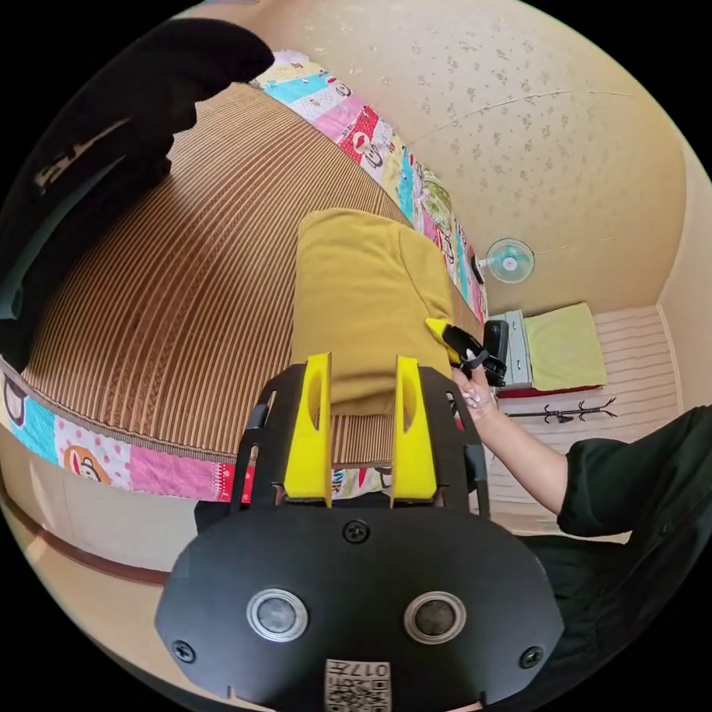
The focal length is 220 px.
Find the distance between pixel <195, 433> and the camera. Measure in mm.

322mm.

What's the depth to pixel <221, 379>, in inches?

14.8in.

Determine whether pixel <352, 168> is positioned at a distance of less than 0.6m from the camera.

No.

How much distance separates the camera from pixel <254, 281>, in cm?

44.8cm.

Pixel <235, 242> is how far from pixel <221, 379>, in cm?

30.8cm.

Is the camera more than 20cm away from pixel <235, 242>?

Yes.

